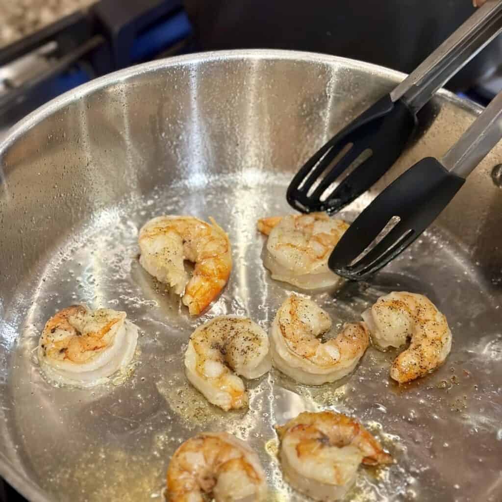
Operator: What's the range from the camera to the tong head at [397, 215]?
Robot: 50.1 cm
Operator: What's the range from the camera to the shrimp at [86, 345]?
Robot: 48.3 cm
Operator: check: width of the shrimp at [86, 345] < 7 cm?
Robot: yes
